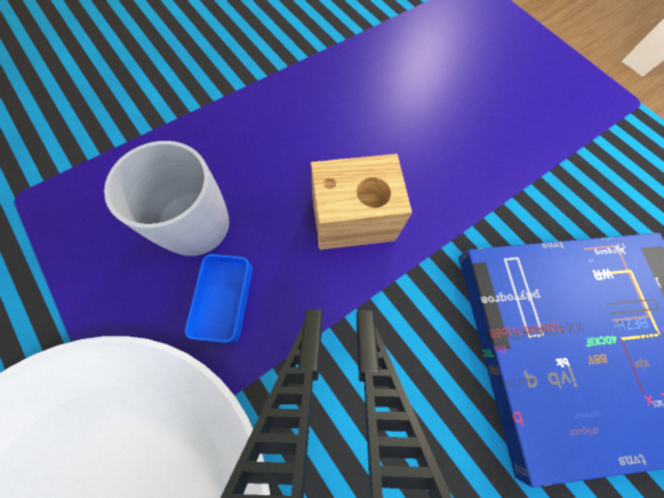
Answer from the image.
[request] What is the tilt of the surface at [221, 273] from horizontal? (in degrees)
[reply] 0
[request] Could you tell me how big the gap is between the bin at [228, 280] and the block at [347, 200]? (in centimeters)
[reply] 6
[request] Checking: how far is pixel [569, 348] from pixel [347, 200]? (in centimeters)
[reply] 20
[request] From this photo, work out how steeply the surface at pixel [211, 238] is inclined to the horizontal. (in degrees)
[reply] 84
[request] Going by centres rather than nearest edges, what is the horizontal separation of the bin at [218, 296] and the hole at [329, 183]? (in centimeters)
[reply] 12
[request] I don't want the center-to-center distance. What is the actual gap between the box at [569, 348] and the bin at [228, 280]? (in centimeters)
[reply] 18
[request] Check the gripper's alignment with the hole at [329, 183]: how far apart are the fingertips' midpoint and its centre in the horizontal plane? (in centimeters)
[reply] 11
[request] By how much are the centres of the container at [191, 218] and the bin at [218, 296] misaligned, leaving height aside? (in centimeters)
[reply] 7
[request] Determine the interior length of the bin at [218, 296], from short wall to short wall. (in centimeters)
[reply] 6
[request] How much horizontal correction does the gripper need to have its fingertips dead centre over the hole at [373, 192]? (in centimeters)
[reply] 10
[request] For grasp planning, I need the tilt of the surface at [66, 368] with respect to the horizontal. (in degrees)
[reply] 36
